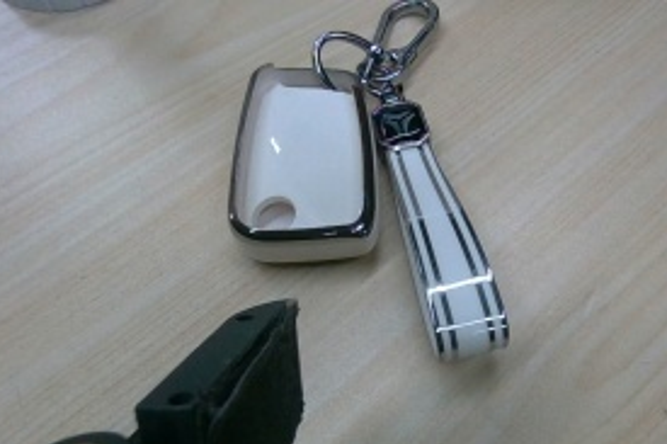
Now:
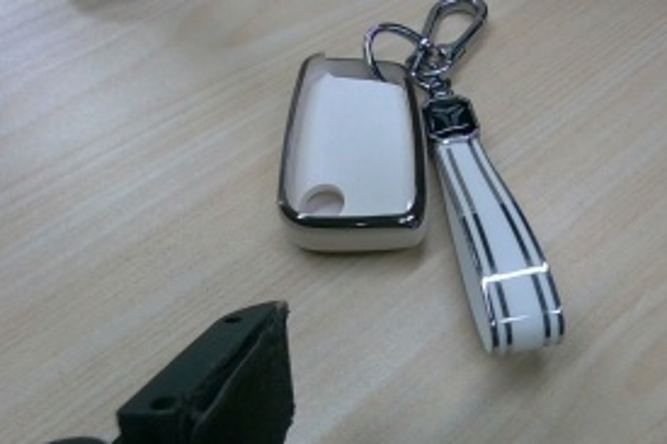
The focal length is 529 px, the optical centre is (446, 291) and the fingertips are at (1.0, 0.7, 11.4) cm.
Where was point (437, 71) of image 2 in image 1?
[389, 76]
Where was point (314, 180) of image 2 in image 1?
[265, 193]
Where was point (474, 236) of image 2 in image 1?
[420, 246]
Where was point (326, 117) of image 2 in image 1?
[276, 129]
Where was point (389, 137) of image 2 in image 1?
[338, 146]
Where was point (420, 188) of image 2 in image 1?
[370, 197]
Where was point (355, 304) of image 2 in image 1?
[309, 314]
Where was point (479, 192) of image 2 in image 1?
[427, 201]
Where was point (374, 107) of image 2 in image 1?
[324, 117]
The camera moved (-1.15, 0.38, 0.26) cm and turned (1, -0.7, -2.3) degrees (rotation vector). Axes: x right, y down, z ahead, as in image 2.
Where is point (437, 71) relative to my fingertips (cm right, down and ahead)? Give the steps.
In image 1: (389, 76)
Lens distortion: small
Without the rotation = (389, 76) rotated by (-1, 0.7, 2.3) degrees = (404, 85)
Shift in x = 404 - 437 = -33 px
Pixels from centre = 404 - 446 = -42 px
Depth = (focal length * move right - pixels from centre * move ahead) / shift = (529 * (-1.15) - (-42) * 0.26) / (-33) = (-608.35 - (-10.92)) / (-33) = -597.43 / (-33) = 18.1 cm
Right of the camera = (x - centre x) * depth / focal length = (437 - 446) * 18.1 / 529 = -0.3 cm
Down from the camera = (y - centre y) * depth / focal length = (71 - 291) * 18.1 / 529 = -7.5 cm
From the fingertips = (right, down, depth) - fingertips = (-0.3, -7.5, 18.1) - (1.0, 0.7, 11.4) = (-1.3, -8.2, 6.7) cm
Would closing now pinch that exact spot? no
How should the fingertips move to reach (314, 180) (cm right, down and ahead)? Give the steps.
In image 1: (265, 193)
Lens distortion: small
Without the rotation = (265, 193) rotated by (-1, 0.7, 2.3) degrees = (277, 196)
Shift in x = 277 - 314 = -37 px
Pixels from centre = 277 - 446 = -169 px
Depth = (focal length * move right - pixels from centre * move ahead) / shift = (529 * (-1.15) - (-169) * 0.26) / (-37) = (-608.35 - (-43.94)) / (-37) = -564.41 / (-37) = 15.3 cm
Right of the camera = (x - centre x) * depth / focal length = (314 - 446) * 15.3 / 529 = -3.8 cm
Down from the camera = (y - centre y) * depth / focal length = (180 - 291) * 15.3 / 529 = -3.2 cm
From the fingertips = (right, down, depth) - fingertips = (-3.8, -3.2, 15.3) - (1.0, 0.7, 11.4) = (-4.8, -3.9, 3.9) cm
Would closing now pinch that exact spot? no
